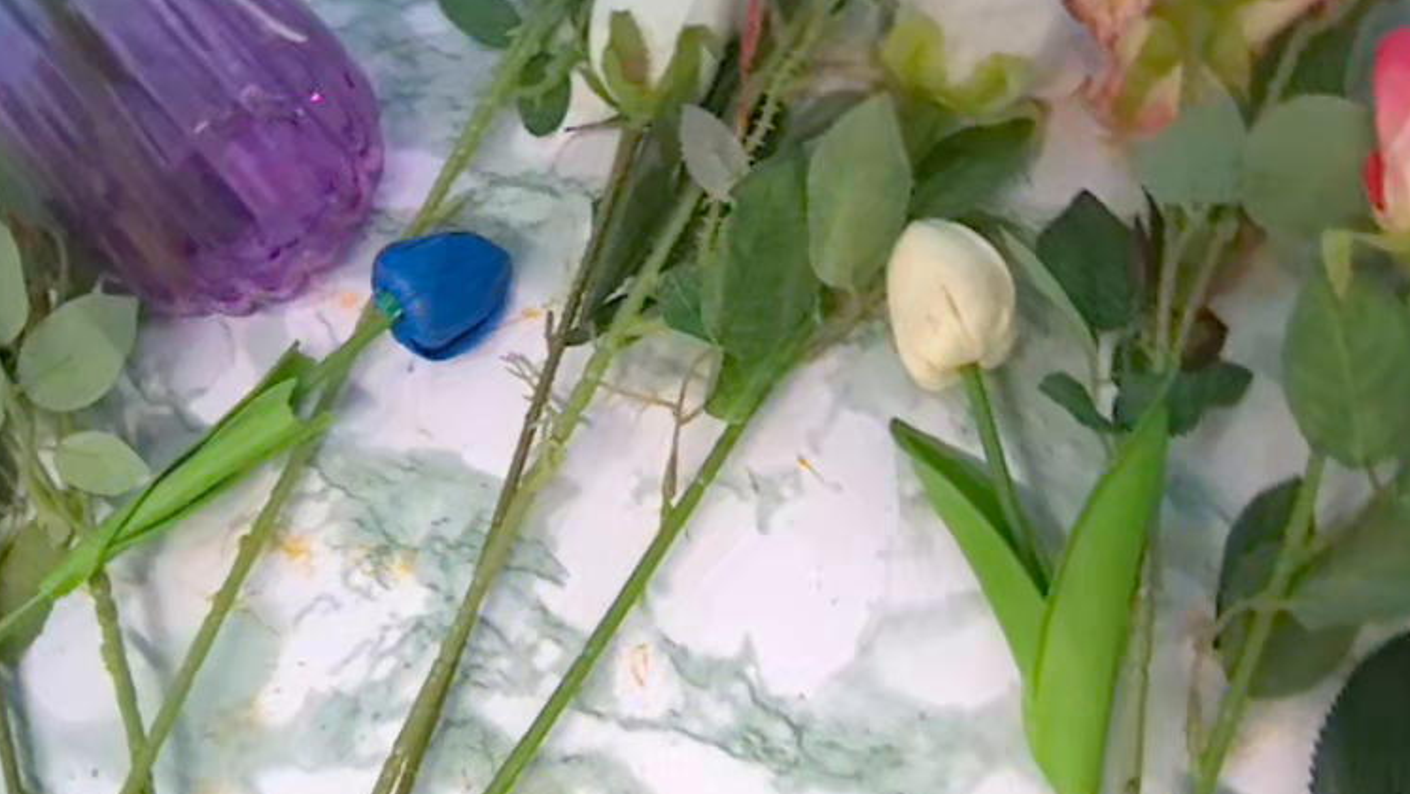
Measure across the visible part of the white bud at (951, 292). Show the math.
Actual size ~ 4.2 cm
Edges: (951, 222), (951, 382)
Apparent size = 382 - 222 = 160 px
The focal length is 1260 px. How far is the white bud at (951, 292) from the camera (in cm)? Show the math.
Distance = focal length * actual size / apparent size = 1260 * 4.2 / 160 = 33.1 cm
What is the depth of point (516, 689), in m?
0.362
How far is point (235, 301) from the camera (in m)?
0.418
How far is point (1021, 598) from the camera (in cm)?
32.6
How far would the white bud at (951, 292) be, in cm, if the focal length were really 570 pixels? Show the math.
Distance = focal length * actual size / apparent size = 570 * 4.2 / 160 = 15.0 cm
